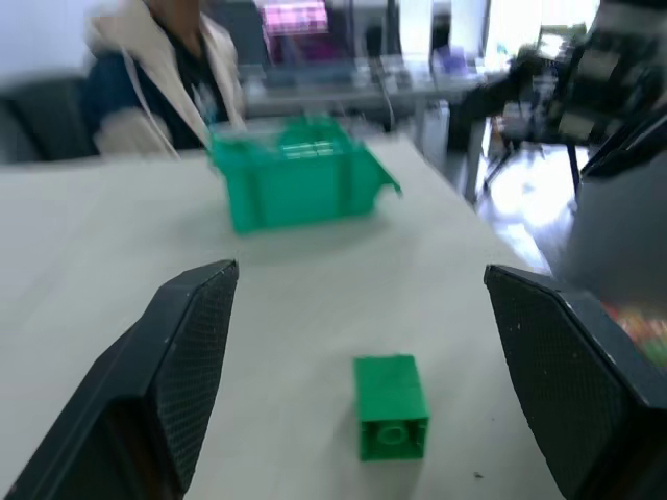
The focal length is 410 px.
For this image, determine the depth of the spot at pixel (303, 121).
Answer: 0.453 m
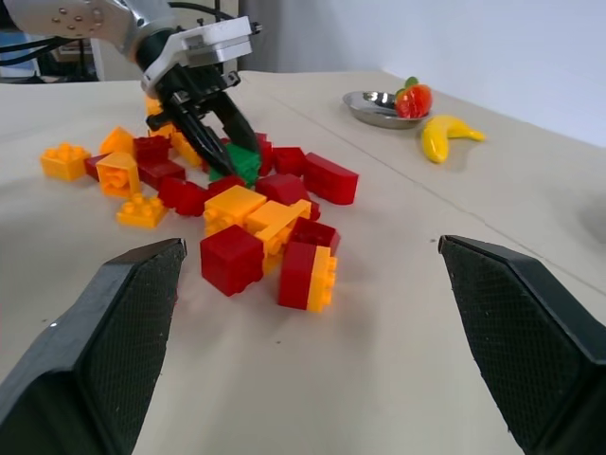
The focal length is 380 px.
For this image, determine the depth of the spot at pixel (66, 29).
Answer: 0.290 m
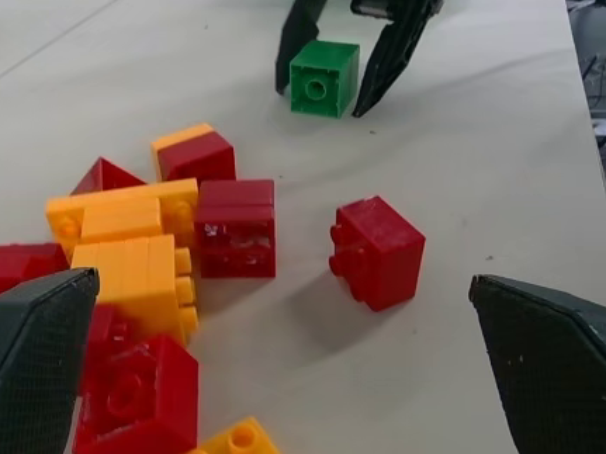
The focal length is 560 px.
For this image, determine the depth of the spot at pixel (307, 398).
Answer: 0.179 m
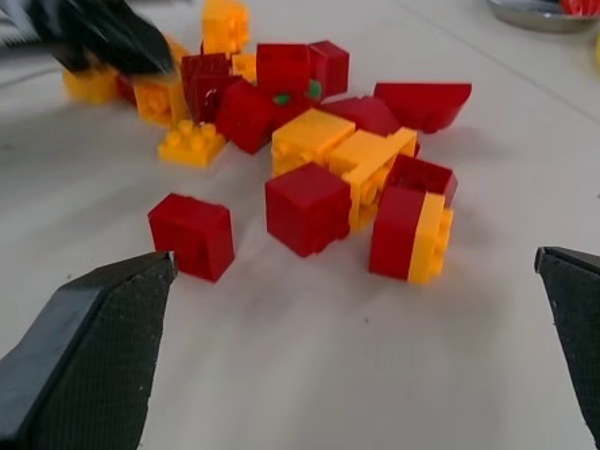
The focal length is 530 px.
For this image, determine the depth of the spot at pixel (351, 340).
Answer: 0.218 m
